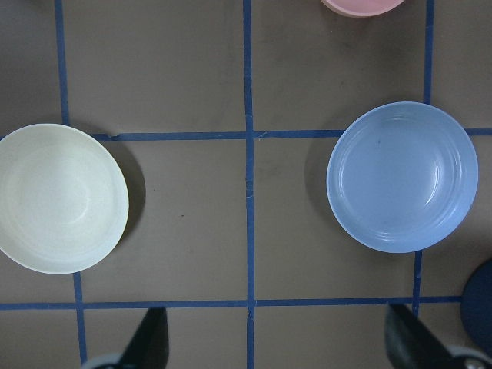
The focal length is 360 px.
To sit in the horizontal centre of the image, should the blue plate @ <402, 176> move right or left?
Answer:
left
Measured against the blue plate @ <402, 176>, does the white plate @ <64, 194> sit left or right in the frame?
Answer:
left
